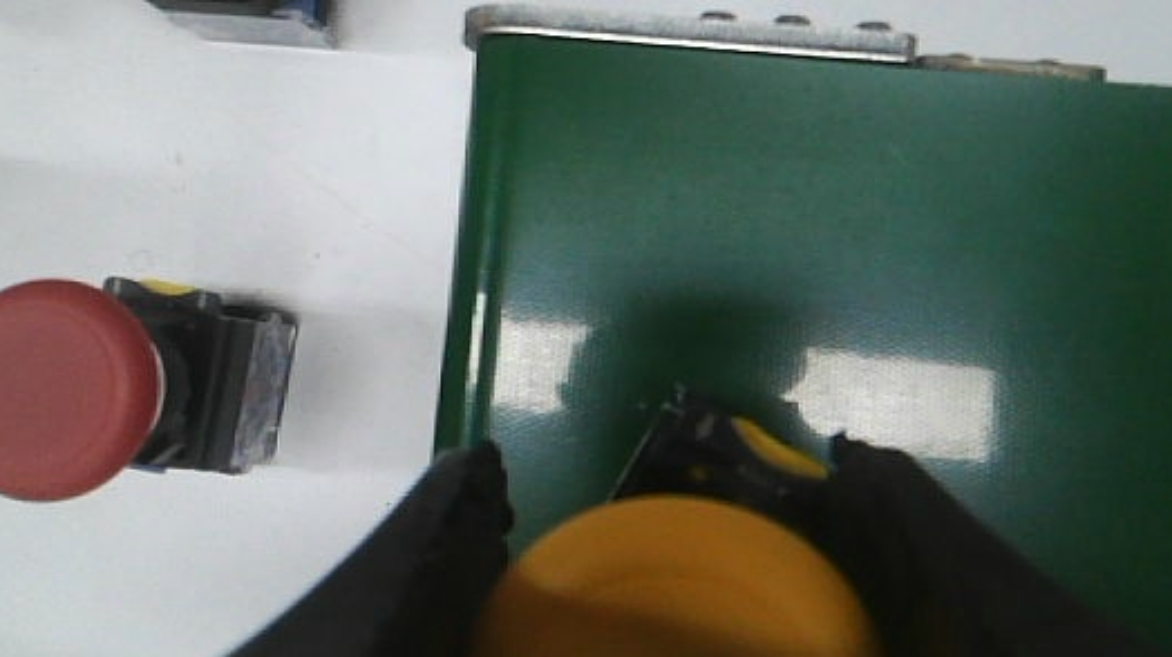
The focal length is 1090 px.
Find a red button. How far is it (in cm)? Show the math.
Pixel: (50, 365)
Endpoints: (53, 280), (53, 499)
Apparent size = 499 - 280 = 219 px
Real size ~ 3.7 cm
Distance = focal length * real size / apparent size = 1090 * 3.7 / 219 = 18.4 cm
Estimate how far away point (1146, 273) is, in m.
0.189
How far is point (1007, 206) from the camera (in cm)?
19.1
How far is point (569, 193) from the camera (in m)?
0.195
